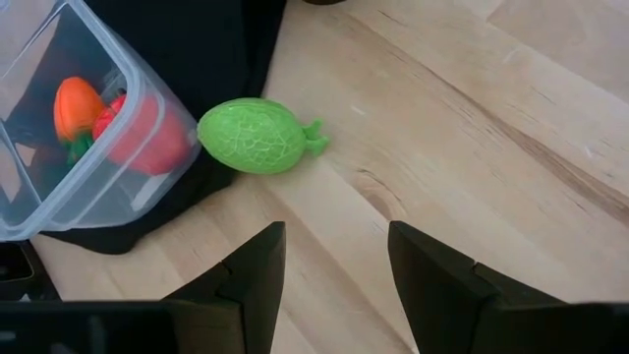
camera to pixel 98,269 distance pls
265 mm.
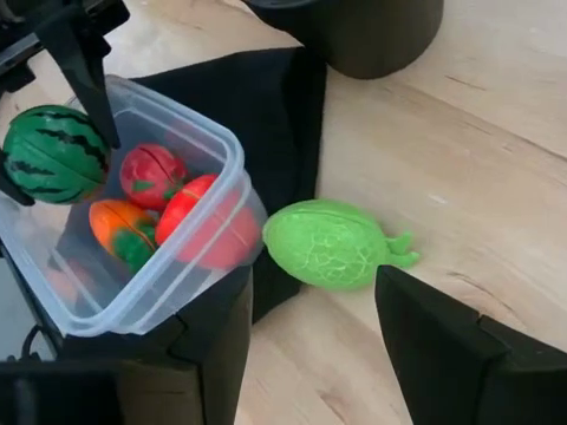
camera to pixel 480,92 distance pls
219 mm.
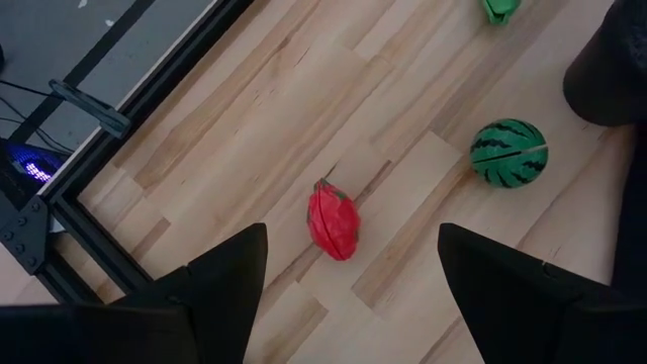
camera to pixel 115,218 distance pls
357 mm.
